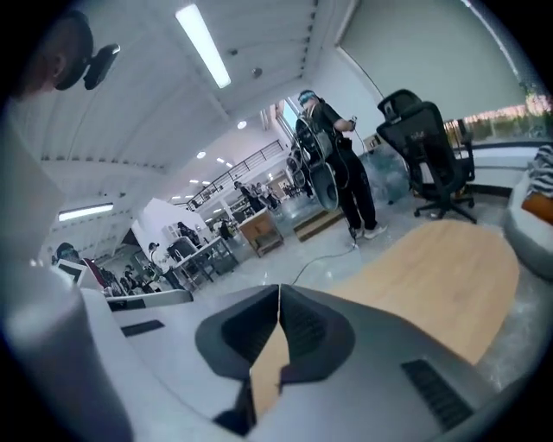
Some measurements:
Please determine how far apart the spot at (382,127) and the spot at (251,285) are. Use mm. 2313 millimeters.
From the viewpoint of this shot, is the spot at (382,127) under 330 millimeters away? No.
depth from camera for the spot at (251,285)
Use mm. 1779 millimeters.
Guess how far the spot at (323,109) is from the lens. Use mm. 966 millimeters.
